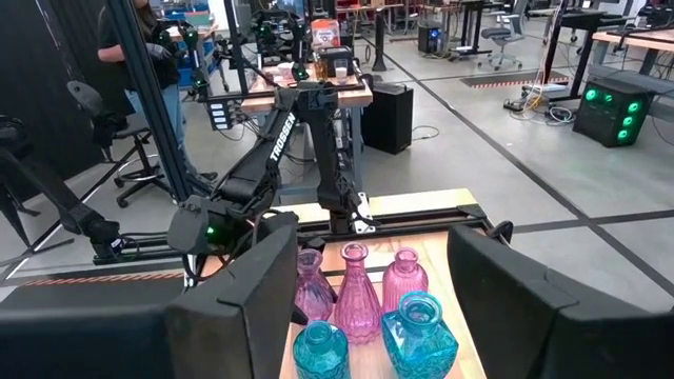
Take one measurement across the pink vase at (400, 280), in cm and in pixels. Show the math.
Physical size ≈ 6.3 cm
Edge pixels: (383, 280), (428, 280)
Size in pixels = 428 - 383 = 45 px
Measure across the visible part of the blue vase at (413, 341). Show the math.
Physical size ≈ 7.4 cm
Edge pixels: (387, 353), (446, 326)
Size in pixels = √((446 - 387)² + (353 - 326)²) = 65 px
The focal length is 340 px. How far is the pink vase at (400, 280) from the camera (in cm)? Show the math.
Distance from the camera = focal length × physical size / size in pixels = 340 × 6.3 / 45 = 47.6 cm
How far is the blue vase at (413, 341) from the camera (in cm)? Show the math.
Distance from the camera = focal length × physical size / size in pixels = 340 × 7.4 / 65 = 38.7 cm
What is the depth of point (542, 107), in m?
3.740
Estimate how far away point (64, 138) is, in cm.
280.8
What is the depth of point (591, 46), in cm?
336.7
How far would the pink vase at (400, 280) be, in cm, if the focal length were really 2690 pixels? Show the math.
Distance from the camera = focal length × physical size / size in pixels = 2690 × 6.3 / 45 = 376.6 cm
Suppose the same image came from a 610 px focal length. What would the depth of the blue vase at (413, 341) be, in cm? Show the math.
Distance from the camera = focal length × physical size / size in pixels = 610 × 7.4 / 65 = 69.4 cm
